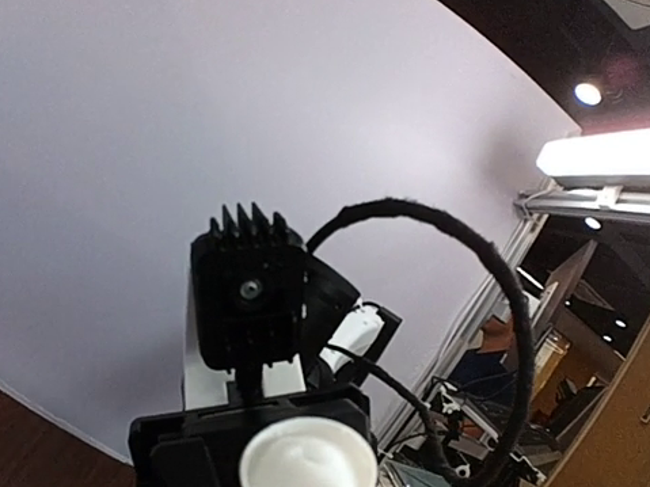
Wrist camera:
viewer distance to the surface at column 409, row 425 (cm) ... 74.8
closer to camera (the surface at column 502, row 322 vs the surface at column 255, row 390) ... surface at column 255, row 390
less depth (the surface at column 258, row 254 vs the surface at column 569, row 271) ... surface at column 258, row 254
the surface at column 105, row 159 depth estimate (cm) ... 65.0
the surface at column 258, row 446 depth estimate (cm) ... 6.7
